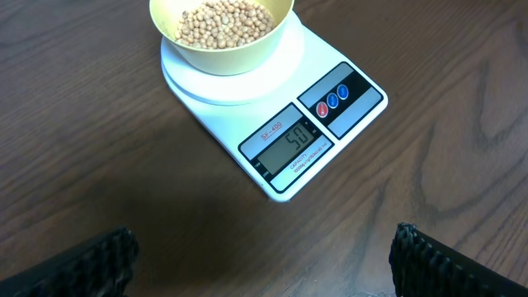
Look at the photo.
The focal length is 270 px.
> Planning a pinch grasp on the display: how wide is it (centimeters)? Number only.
2.1
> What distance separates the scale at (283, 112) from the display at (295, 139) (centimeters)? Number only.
2.8
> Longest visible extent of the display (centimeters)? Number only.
5.0
